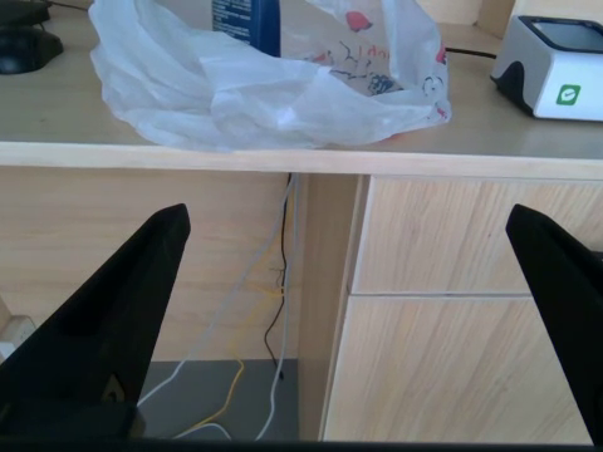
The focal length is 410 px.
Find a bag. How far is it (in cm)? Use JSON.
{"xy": [214, 114], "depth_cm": 20.2}
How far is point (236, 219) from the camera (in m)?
0.874
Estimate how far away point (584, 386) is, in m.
0.090
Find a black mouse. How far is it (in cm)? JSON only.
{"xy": [18, 49], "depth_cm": 38.1}
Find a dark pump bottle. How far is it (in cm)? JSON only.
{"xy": [244, 18], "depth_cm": 30.4}
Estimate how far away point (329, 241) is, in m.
0.482
